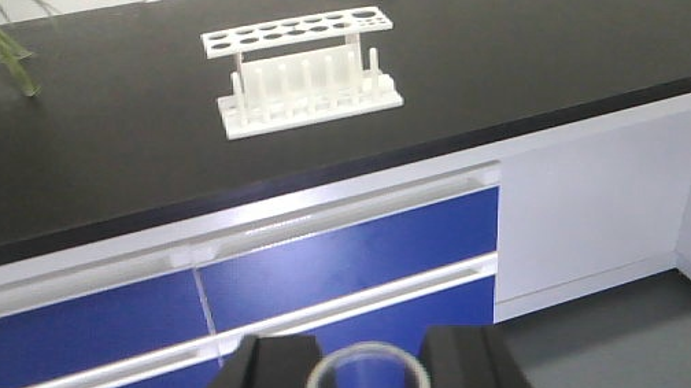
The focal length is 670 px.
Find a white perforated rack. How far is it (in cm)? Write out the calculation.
Pixel: (317, 85)
Endpoints: (294, 18), (313, 122)
Size in the image = √((313 - 294)² + (122 - 18)²) = 106 px
Actual size ≈ 12.7 cm
Depth = focal length · actual size / size in the image = 670 · 12.7 / 106 = 80.3 cm
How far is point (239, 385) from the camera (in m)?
0.096
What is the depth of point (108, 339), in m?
0.771
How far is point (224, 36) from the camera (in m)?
0.794
